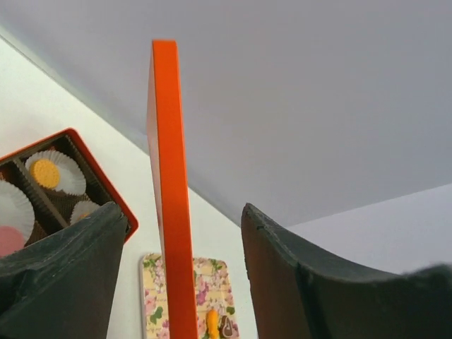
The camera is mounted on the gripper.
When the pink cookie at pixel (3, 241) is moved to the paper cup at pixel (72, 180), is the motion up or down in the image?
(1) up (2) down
1
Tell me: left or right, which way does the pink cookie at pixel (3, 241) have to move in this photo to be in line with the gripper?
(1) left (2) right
2
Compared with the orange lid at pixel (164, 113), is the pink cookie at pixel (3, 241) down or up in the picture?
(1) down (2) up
1
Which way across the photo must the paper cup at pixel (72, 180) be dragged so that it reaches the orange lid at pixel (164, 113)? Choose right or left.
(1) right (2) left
1
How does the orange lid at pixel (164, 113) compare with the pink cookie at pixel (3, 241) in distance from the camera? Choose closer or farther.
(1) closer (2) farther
1
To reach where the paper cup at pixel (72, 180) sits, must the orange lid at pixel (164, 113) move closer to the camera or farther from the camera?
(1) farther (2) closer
1
